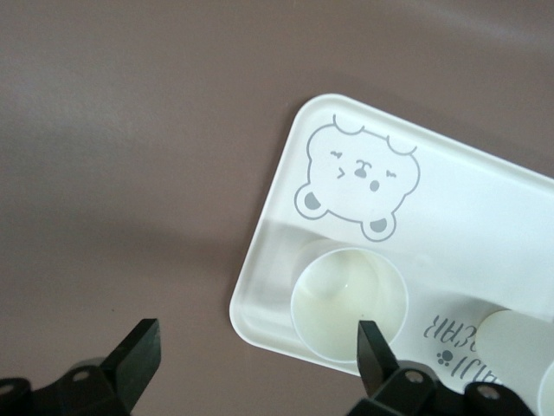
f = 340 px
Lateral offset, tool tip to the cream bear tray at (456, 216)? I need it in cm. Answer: Right: 17cm
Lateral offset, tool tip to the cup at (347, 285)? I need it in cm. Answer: Right: 7cm
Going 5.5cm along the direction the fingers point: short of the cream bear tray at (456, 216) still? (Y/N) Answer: Y
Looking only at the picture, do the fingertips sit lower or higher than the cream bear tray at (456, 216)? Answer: Lower
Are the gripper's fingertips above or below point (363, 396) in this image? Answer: Above
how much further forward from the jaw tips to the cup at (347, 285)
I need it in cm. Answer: 13cm
